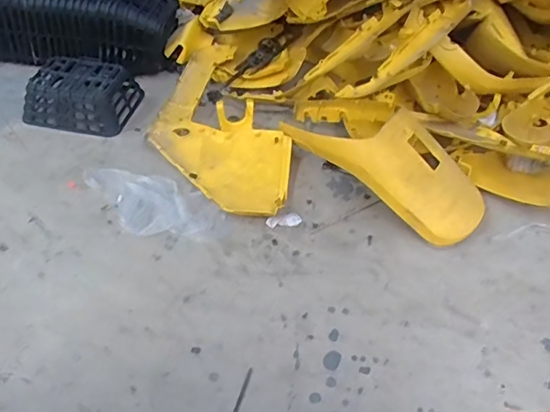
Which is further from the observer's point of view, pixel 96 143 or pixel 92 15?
pixel 92 15

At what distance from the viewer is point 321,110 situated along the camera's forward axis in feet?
4.840

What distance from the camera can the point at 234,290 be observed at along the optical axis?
3.573 feet

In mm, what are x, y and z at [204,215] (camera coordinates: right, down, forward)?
(-177, 25, 1235)

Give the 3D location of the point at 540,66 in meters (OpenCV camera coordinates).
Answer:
(0.808, -0.426, 1.501)

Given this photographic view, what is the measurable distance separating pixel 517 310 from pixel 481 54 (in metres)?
0.920

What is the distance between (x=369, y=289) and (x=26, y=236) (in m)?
0.818

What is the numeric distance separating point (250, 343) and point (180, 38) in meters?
1.147

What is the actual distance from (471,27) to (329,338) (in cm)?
111.5

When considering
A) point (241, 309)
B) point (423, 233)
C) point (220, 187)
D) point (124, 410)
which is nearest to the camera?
point (124, 410)

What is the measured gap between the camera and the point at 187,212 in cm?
123.7

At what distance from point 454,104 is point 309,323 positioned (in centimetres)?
89.0

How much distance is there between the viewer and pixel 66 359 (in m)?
0.946

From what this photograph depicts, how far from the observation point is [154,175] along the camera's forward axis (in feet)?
4.369

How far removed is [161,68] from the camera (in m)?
1.715

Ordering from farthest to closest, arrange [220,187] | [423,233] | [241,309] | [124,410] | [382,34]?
[382,34] → [220,187] → [423,233] → [241,309] → [124,410]

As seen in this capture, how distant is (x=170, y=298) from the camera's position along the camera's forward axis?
1.062 meters

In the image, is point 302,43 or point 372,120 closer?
point 372,120

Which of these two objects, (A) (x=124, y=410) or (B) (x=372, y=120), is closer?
(A) (x=124, y=410)

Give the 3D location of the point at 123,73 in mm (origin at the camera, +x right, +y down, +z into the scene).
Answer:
(-469, -411, 1527)

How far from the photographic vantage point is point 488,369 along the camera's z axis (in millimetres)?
986

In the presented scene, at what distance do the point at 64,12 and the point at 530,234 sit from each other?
1.548 metres

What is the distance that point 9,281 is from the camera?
1.075m
